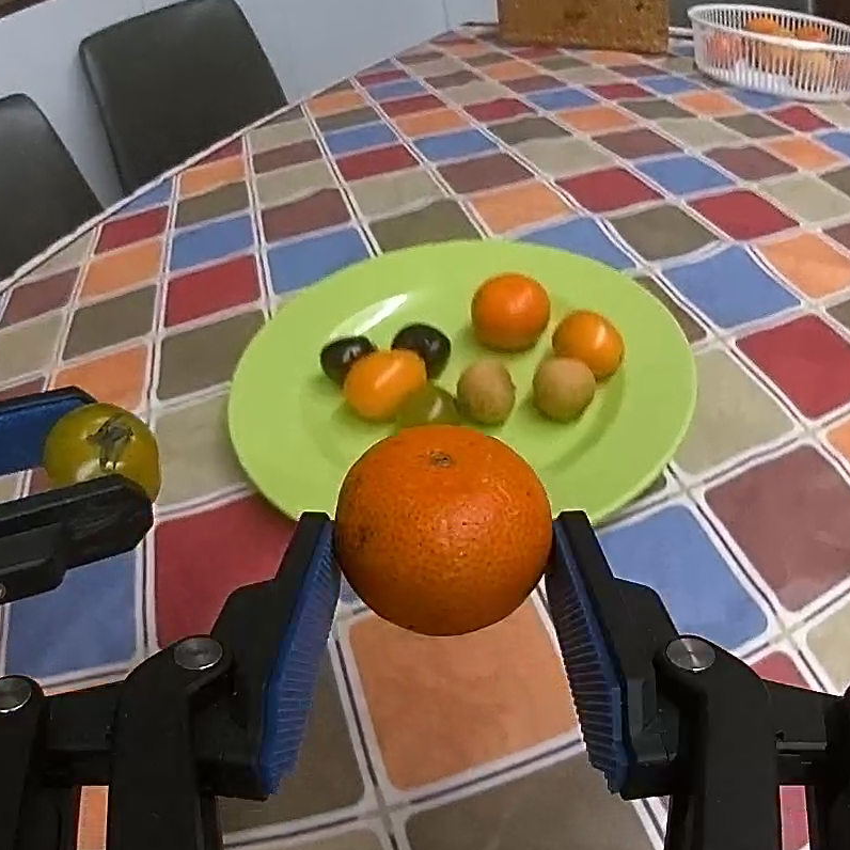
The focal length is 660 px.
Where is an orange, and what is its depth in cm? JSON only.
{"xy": [441, 529], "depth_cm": 10.2}
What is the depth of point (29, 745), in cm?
5.4
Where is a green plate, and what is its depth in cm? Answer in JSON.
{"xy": [299, 437], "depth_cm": 29.0}
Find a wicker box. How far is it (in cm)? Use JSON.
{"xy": [595, 13], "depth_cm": 84.3}
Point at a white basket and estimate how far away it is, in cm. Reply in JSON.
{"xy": [785, 66], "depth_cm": 67.6}
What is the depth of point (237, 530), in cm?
26.5
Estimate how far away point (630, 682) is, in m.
0.072
